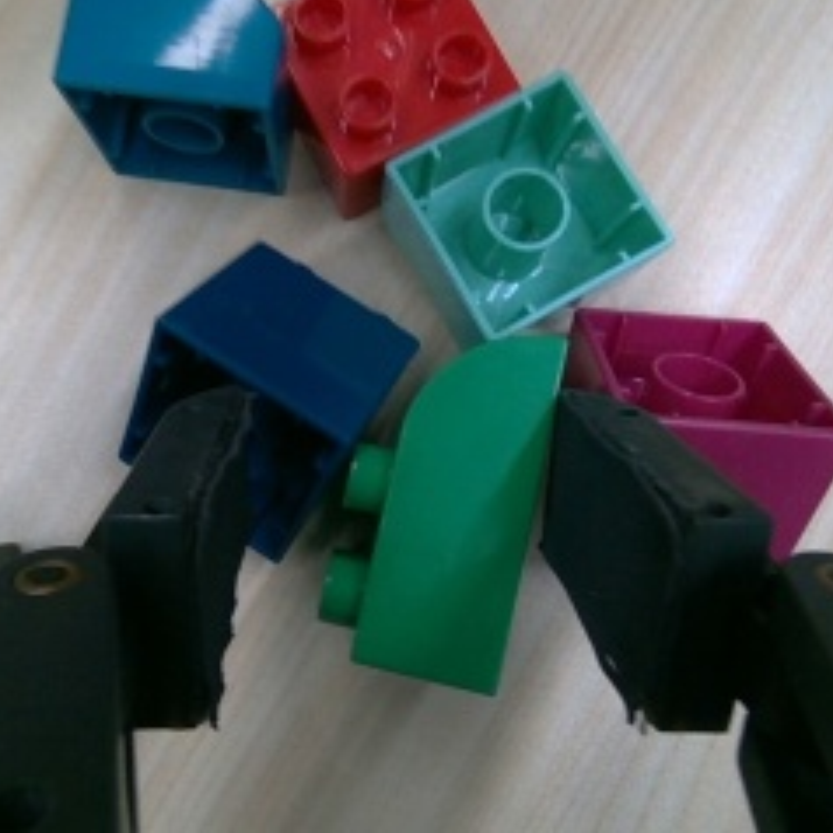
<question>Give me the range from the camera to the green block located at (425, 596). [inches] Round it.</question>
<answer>4 inches.</answer>
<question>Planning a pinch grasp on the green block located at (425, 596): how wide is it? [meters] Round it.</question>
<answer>0.02 meters.</answer>
